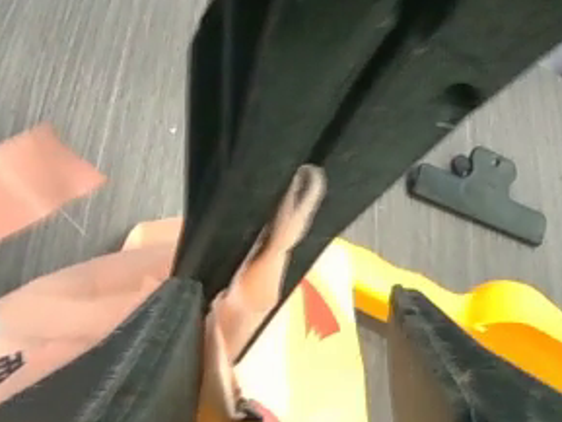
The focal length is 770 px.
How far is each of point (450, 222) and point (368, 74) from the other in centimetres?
32.6

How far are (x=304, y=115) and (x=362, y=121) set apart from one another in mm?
11

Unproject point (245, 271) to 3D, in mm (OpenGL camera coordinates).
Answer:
(-7, -12, -156)

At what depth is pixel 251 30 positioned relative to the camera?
16.4 cm

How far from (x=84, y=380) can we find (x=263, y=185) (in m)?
0.065

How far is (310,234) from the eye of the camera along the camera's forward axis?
15.5 cm

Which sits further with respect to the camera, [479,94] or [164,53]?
[164,53]

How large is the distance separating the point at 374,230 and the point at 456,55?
295 millimetres

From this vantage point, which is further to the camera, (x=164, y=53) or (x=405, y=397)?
(x=164, y=53)

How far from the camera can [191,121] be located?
0.613 feet

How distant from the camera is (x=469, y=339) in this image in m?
0.109

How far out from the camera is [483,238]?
18.26 inches

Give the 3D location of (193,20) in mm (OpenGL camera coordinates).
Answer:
(-48, 106, -426)

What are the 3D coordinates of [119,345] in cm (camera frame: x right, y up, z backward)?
(-2.2, -1.9, -10.7)

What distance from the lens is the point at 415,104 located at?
0.141m

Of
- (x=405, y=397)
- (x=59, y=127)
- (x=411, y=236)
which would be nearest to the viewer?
(x=405, y=397)

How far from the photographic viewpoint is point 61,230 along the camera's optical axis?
1.112 ft

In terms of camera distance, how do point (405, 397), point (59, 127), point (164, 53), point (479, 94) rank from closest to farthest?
point (405, 397) < point (479, 94) < point (59, 127) < point (164, 53)

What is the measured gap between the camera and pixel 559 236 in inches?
19.67

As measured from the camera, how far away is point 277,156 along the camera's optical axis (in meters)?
0.147

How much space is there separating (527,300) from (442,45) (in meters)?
0.277

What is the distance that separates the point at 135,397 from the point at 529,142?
48.2 centimetres

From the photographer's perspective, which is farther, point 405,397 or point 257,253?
point 257,253
